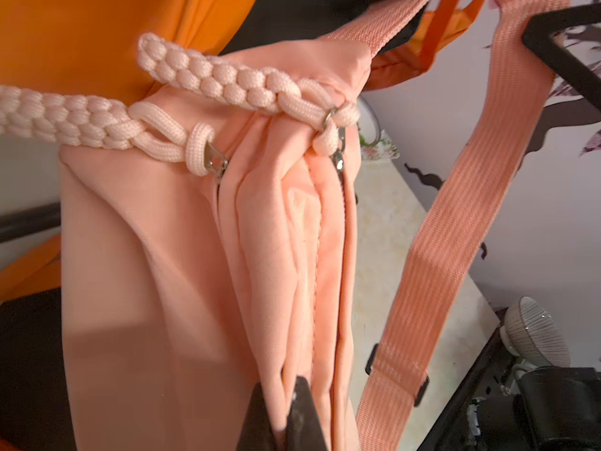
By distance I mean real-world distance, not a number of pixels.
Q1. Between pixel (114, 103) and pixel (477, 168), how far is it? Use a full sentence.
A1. The 3D distance between pixel (477, 168) and pixel (114, 103) comes to 21 cm.

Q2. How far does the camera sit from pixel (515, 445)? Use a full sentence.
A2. In this image, the depth of pixel (515, 445) is roughly 39 cm.

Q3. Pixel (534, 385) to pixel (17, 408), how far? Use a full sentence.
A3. The Euclidean distance from pixel (534, 385) to pixel (17, 408) measures 49 cm.

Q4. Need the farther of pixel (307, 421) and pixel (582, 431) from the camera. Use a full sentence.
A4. Checking pixel (307, 421) against pixel (582, 431), the farther from the camera turns out to be pixel (582, 431).

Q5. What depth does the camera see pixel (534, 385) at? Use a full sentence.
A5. The distance from the camera to pixel (534, 385) is 39 cm.

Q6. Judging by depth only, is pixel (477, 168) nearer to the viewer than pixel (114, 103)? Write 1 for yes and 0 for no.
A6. 0

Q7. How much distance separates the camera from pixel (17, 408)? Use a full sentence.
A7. Pixel (17, 408) lies at roughly 20 cm from the camera.

